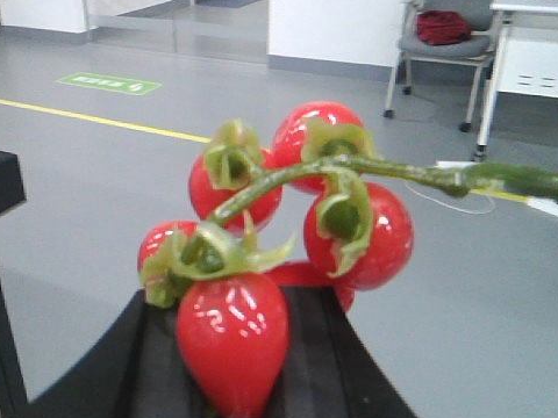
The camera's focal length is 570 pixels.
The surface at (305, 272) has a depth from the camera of 0.11 meters.
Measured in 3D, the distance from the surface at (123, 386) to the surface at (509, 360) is 1.82 meters.
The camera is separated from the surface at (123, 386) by 0.08 meters.
